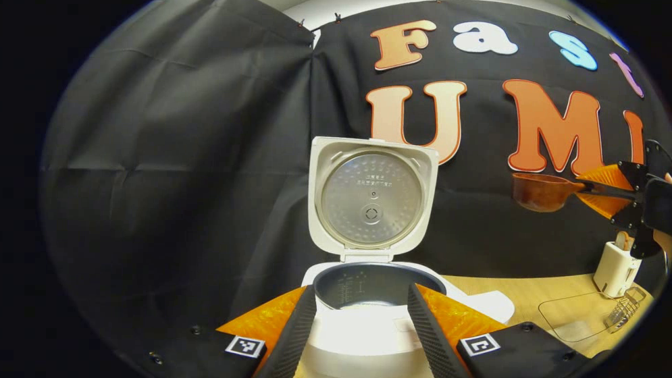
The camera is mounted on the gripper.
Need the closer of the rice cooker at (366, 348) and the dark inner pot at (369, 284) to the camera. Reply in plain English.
Of the rice cooker at (366, 348) and the dark inner pot at (369, 284), the one in front from the camera's view is the rice cooker.
